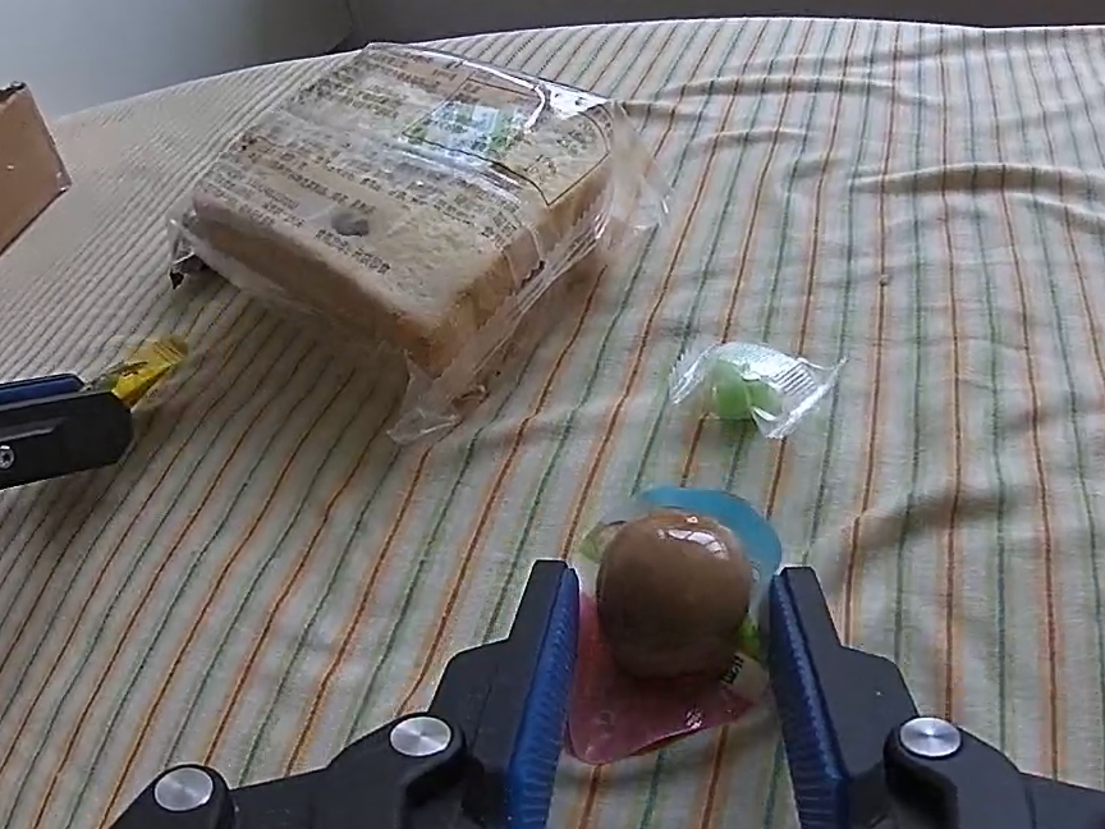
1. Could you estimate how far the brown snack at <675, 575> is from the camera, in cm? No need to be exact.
11cm
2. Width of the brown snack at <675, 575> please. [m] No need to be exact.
0.02m
